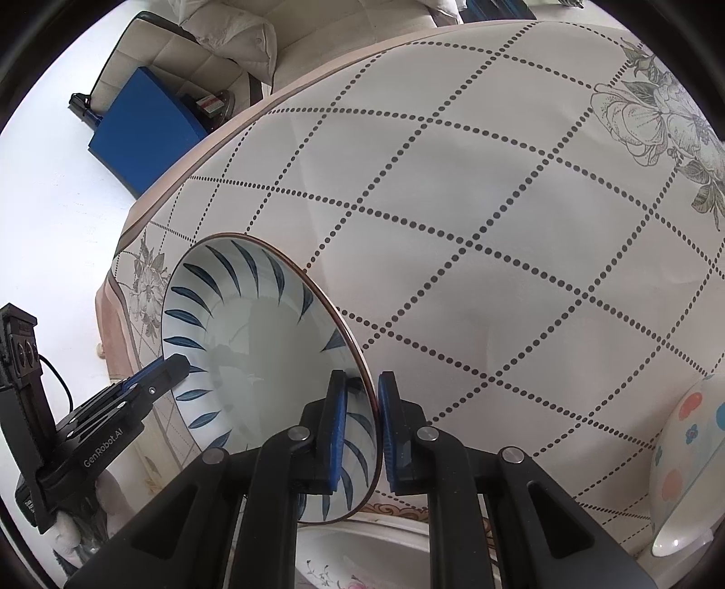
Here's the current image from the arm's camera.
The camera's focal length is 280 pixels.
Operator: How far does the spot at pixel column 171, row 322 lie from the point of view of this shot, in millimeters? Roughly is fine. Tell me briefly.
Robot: 167 millimeters from the camera.
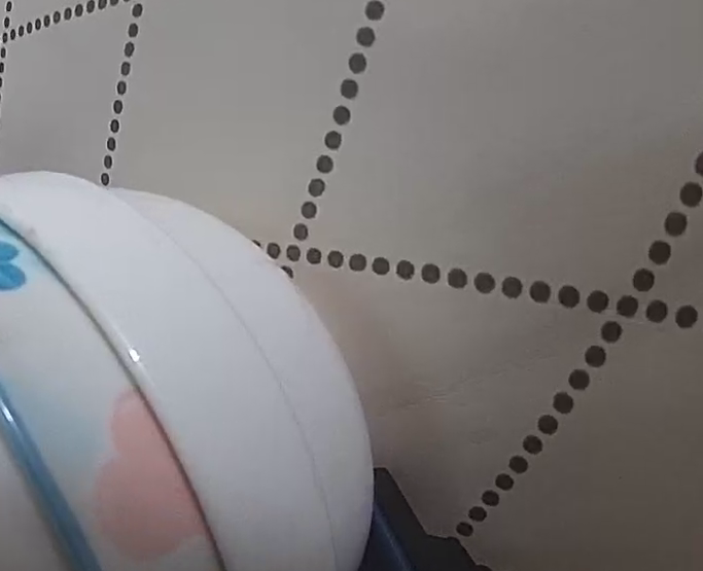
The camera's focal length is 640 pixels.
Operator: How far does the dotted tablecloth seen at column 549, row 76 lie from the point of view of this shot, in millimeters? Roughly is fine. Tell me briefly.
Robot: 88 millimeters from the camera.
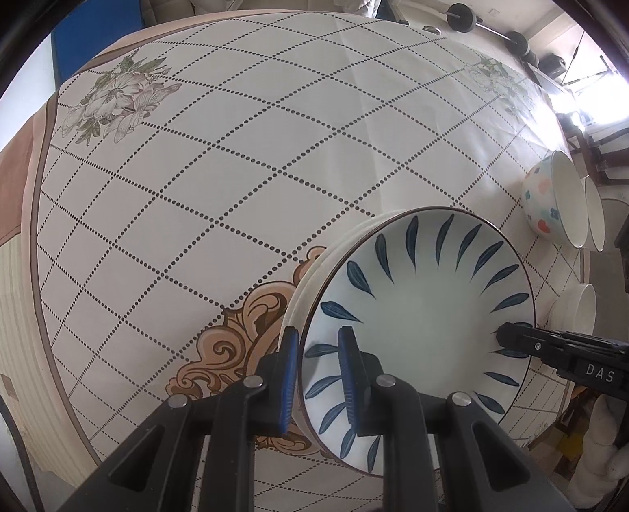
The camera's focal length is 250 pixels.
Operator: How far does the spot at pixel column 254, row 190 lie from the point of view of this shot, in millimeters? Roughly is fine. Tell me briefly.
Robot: 186 millimeters from the camera.
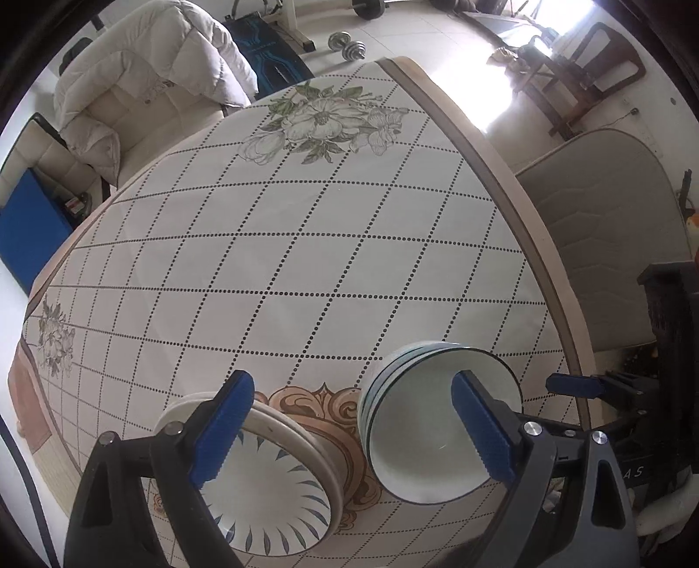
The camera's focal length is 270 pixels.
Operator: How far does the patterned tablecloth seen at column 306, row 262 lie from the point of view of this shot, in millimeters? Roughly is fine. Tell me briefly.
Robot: 247 millimeters from the camera.
